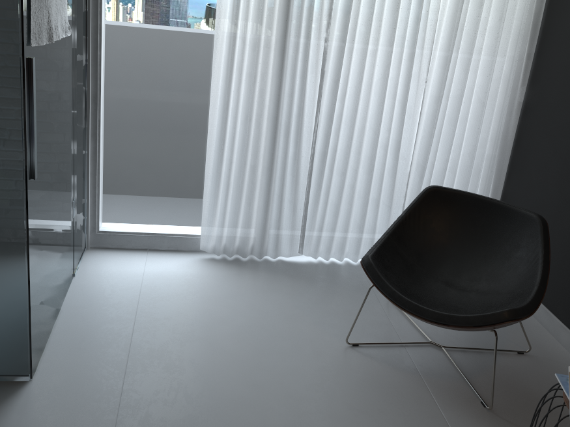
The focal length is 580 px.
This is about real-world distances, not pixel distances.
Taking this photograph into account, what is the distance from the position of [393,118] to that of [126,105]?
154 centimetres

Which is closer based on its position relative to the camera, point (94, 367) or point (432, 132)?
point (94, 367)

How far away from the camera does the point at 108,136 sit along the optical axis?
10.7 feet

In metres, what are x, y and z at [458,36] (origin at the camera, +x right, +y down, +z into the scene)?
(0.98, -1.00, 3.20)

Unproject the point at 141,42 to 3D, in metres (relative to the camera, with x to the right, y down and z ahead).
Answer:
(-0.79, -0.94, 3.08)

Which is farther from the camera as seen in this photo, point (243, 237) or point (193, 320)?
point (243, 237)

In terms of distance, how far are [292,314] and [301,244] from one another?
0.64 meters

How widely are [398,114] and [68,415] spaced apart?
227 centimetres

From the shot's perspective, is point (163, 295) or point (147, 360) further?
point (163, 295)

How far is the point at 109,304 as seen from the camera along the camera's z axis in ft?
9.53

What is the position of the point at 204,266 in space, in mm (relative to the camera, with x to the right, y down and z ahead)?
(-471, 307, 3380)

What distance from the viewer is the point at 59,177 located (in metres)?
2.56

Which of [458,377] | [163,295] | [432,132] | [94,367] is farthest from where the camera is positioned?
[432,132]

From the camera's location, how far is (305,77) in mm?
3110

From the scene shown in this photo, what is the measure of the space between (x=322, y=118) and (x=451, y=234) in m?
0.97

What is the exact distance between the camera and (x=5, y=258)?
6.98 feet

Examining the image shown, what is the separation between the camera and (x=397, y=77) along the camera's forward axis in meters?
3.22

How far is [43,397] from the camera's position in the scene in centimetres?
226

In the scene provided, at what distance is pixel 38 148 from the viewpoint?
2142mm

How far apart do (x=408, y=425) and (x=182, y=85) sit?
207 cm

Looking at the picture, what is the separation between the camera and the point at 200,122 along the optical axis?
3.30m

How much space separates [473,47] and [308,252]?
154cm

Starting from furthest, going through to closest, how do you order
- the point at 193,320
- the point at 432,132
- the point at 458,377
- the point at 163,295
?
1. the point at 432,132
2. the point at 163,295
3. the point at 193,320
4. the point at 458,377
